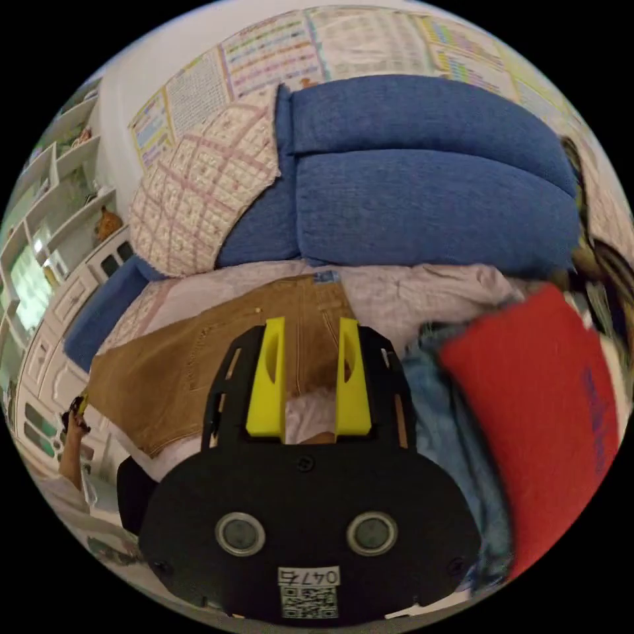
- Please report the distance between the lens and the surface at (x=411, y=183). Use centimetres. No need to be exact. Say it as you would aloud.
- sixty centimetres
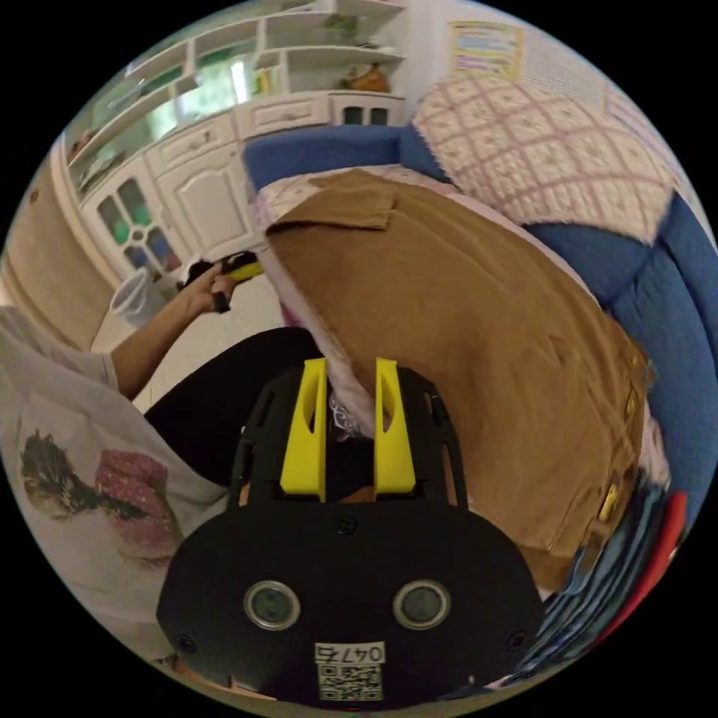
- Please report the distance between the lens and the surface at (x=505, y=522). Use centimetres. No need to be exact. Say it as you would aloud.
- thirty-four centimetres
